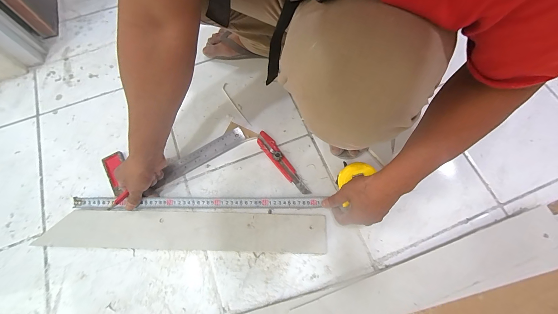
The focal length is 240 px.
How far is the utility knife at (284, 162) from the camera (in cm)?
53.4
